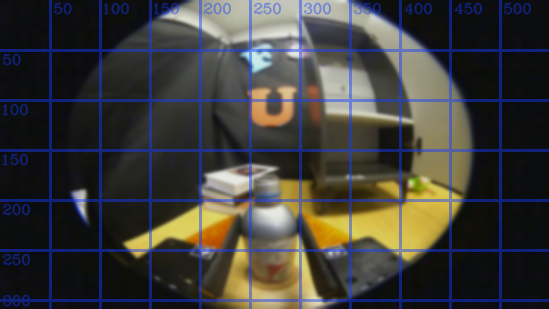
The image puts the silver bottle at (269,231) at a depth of 10.0 centimetres.
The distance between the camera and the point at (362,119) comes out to 33.7 centimetres.
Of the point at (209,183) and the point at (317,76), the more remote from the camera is the point at (209,183).
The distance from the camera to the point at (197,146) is 71.3 centimetres.
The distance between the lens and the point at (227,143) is 83.4 centimetres.
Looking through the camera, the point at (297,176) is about 76.0 centimetres away.
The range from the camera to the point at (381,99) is 42.7 centimetres.
